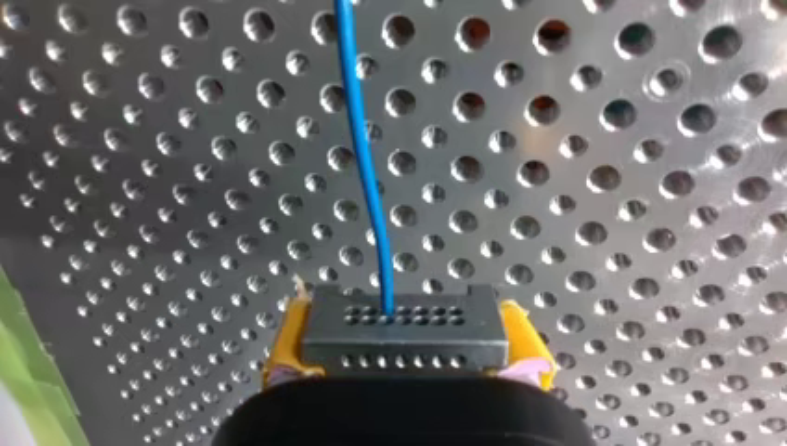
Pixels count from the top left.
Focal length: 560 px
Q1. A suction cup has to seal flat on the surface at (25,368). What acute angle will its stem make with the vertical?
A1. 1°.

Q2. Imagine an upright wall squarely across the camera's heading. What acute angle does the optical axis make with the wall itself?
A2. 38°.

